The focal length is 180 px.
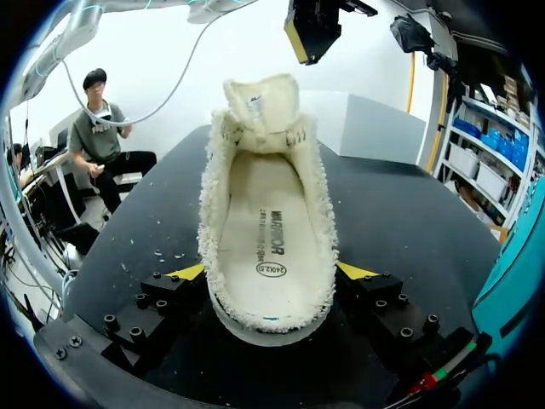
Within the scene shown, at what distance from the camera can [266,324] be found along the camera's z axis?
6.4 cm

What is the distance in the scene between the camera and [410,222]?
0.184 meters

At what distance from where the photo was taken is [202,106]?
1.237 meters

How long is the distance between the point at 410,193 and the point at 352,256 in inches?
8.45

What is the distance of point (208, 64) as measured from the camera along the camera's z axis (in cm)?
104.6

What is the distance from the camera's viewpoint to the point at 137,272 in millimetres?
107

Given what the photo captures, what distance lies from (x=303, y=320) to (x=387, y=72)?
1.984 metres

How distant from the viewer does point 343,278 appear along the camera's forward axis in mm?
84

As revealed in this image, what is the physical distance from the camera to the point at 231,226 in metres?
0.129

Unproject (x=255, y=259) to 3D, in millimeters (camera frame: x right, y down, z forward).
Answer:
(-11, 35, 105)

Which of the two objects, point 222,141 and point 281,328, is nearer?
point 281,328

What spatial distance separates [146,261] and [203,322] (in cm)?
7.4

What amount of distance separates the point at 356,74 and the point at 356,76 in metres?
0.017

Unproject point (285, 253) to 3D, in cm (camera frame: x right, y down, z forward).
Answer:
(0.7, 3.2, 11.1)

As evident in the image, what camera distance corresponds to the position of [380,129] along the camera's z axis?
0.342 m

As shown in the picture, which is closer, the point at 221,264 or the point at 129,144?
the point at 221,264

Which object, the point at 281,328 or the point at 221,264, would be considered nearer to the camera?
the point at 281,328

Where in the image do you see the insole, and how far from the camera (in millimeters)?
(268, 231), 128 millimeters
